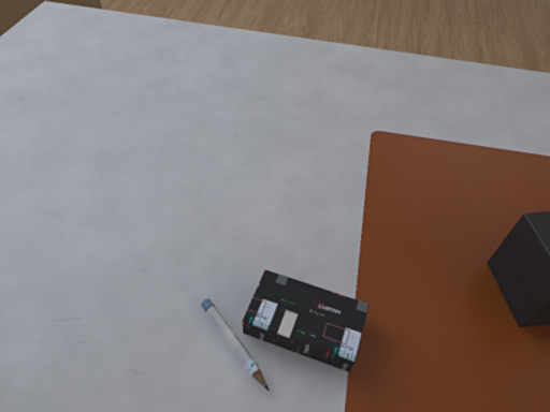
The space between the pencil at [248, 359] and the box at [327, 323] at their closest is 0.6cm.
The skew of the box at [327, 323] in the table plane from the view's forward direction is 71°.
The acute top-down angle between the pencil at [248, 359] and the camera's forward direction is 39°.
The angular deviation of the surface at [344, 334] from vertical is 90°.
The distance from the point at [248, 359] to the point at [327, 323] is 6.7cm.
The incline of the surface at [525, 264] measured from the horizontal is 90°.
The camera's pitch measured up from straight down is 40°.
